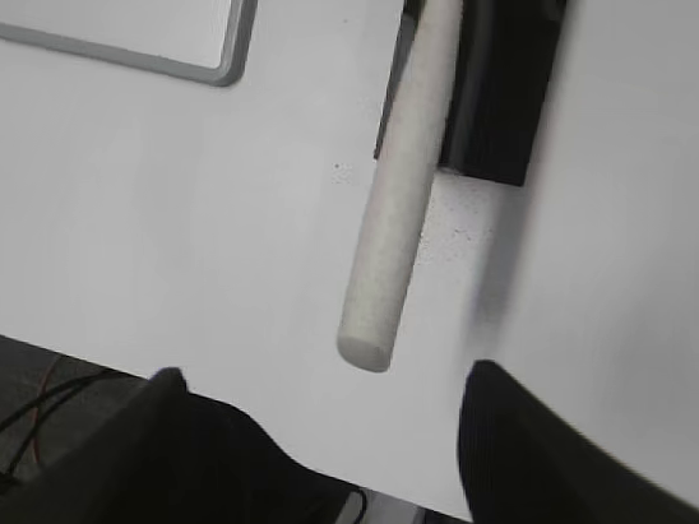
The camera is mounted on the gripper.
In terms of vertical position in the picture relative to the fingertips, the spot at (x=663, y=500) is further down.
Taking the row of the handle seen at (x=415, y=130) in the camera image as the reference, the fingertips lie below it.
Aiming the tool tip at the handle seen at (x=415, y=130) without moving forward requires 1.1 inches to the right and 1.4 inches up.
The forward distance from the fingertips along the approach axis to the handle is 3.6 inches.
